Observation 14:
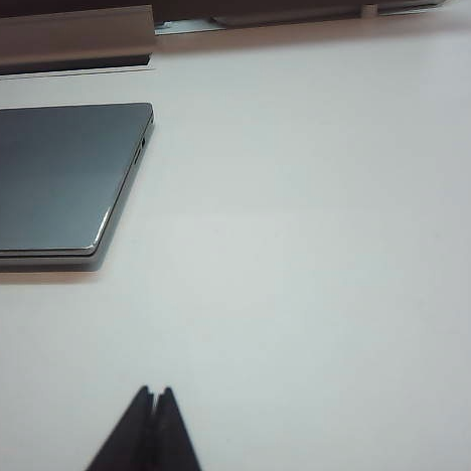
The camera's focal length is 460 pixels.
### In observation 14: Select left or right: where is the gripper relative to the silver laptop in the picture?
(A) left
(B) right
(B)

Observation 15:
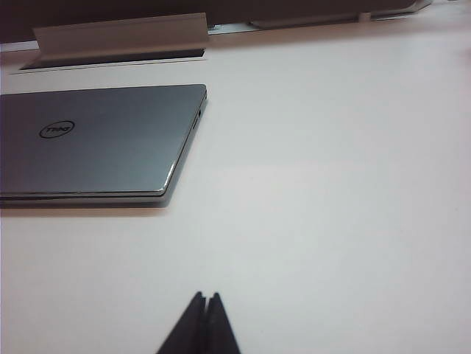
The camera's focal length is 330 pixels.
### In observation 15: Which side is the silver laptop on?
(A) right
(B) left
(B)

